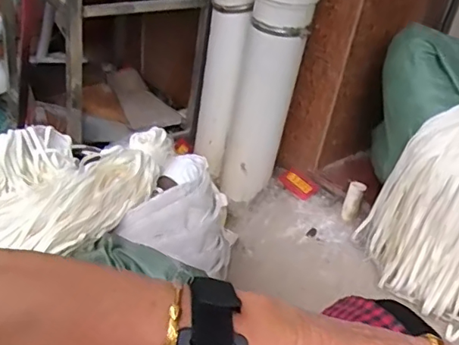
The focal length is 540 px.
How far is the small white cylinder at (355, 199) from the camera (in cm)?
108.6
